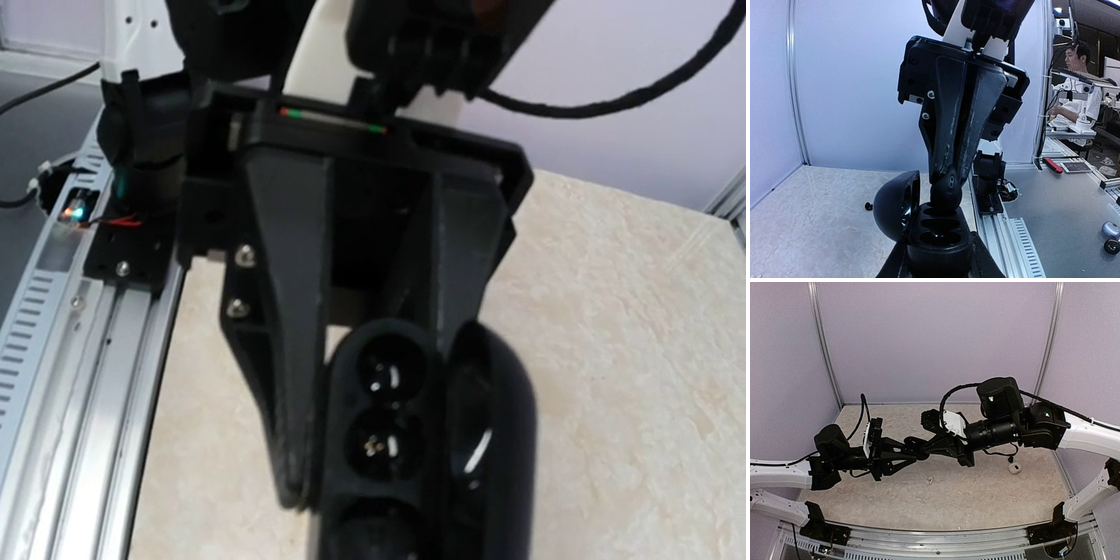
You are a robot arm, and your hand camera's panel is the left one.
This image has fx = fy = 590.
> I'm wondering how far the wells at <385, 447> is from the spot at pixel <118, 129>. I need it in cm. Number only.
38.1
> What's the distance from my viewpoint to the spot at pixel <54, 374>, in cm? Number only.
40.8
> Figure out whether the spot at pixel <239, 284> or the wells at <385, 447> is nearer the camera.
wells at <385, 447>
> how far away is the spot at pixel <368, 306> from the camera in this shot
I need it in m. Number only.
0.183
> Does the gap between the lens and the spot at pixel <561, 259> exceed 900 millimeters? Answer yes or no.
No.
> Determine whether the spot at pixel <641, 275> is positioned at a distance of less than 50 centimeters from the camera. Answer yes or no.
No.
